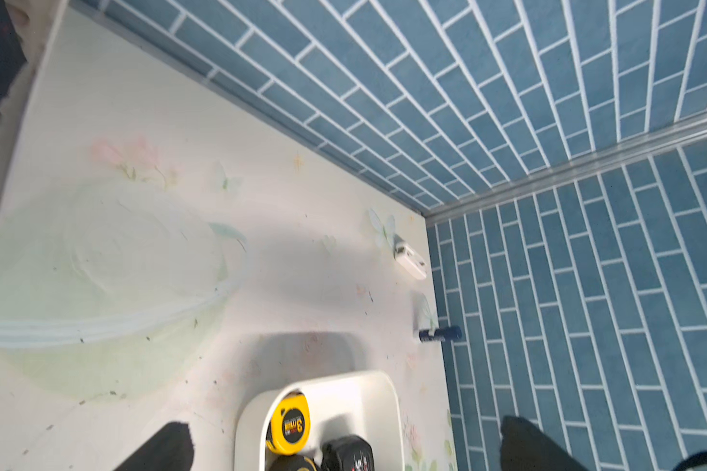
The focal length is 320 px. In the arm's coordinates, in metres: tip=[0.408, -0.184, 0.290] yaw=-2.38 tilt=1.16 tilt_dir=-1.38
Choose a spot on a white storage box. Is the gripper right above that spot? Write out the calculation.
White storage box: pixel (353, 399)
Spot straight below the gripper: (71, 404)
Offset right in the picture ≈ 0.344 m
Offset up in the picture ≈ -0.005 m
Picture right, in the arm's axes = (cos(yaw), sin(yaw)) = (cos(-2.38), sin(-2.38)) = (-0.724, -0.690)
Picture up, in the arm's axes = (-sin(yaw), cos(yaw)) = (0.690, -0.724)
Move = offset right * picture right + offset up * picture up = 0.344 * (-0.724, -0.690) + (-0.005) * (0.690, -0.724) = (-0.253, -0.234) m
Goal = tip + move = (0.408, -0.184) + (-0.253, -0.234) = (0.155, -0.418) m
Distance to move = sqrt((-0.253)^2 + (-0.234)^2) = 0.345 m
Lined up (within 0.02 m)? 0.345 >= 0.02, so no
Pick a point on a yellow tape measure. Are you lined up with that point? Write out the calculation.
Yellow tape measure: pixel (289, 428)
Spot straight below the gripper: (71, 404)
Offset right in the picture ≈ 0.204 m
Offset up in the picture ≈ -0.029 m
Picture right, in the arm's axes = (cos(yaw), sin(yaw)) = (cos(-2.38), sin(-2.38)) = (-0.724, -0.690)
Picture up, in the arm's axes = (-sin(yaw), cos(yaw)) = (0.690, -0.724)
Move = offset right * picture right + offset up * picture up = 0.204 * (-0.724, -0.690) + (-0.029) * (0.690, -0.724) = (-0.168, -0.120) m
Goal = tip + move = (0.408, -0.184) + (-0.168, -0.120) = (0.240, -0.304) m
Distance to move = sqrt((-0.168)^2 + (-0.120)^2) = 0.206 m
Lined up (within 0.02 m)? 0.206 >= 0.02, so no
